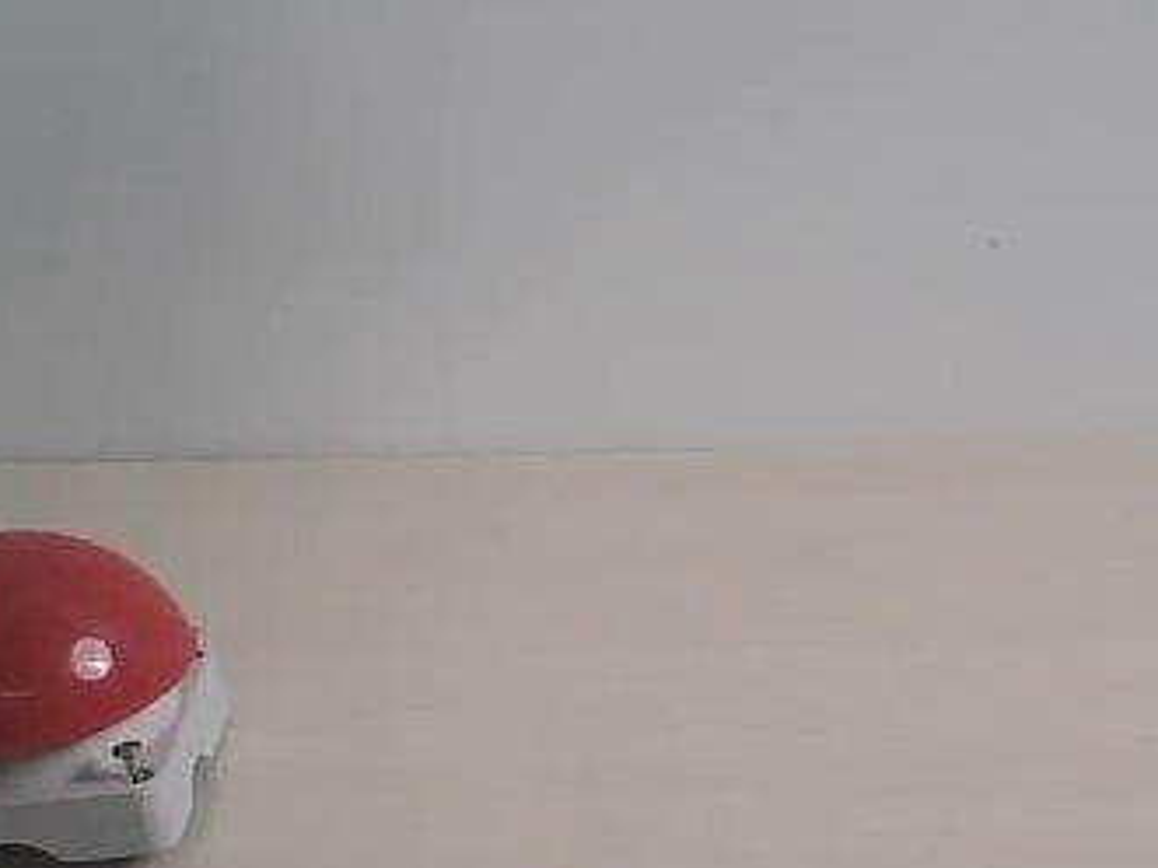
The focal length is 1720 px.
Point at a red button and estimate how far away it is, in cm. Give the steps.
Position in the image: (8, 645)
Endpoints: (4, 532), (21, 759)
Span in pixels = sqrt((21 - 4)**2 + (759 - 532)**2) = 228 px
Real span ~ 6.5 cm
Depth = focal length * real span / span in pixels = 1720 * 6.5 / 228 = 49.0 cm
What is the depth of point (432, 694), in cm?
54.8
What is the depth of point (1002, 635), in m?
0.575
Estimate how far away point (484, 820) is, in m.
0.488
